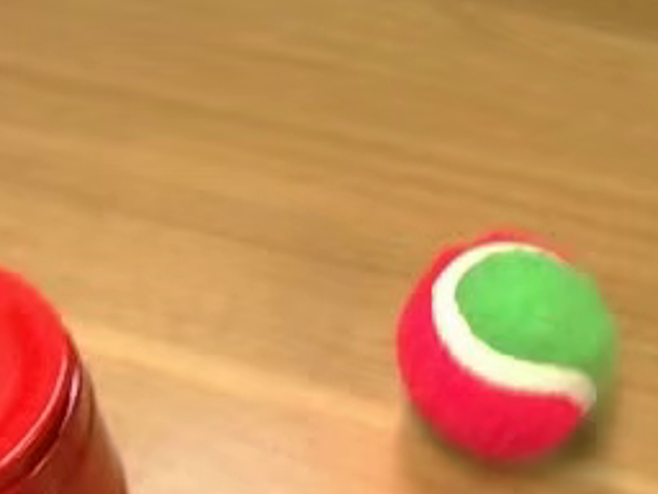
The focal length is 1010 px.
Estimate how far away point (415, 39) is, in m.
0.487
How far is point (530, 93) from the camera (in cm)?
46.8
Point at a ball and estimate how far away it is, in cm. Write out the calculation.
Location: (502, 328)
Endpoints: (417, 285), (591, 412)
Apparent span = √((591 - 417)² + (412 - 285)²) = 215 px
True span ≈ 6.2 cm
Depth = focal length × true span / apparent span = 1010 × 6.2 / 215 = 29.1 cm
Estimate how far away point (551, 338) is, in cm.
27.8
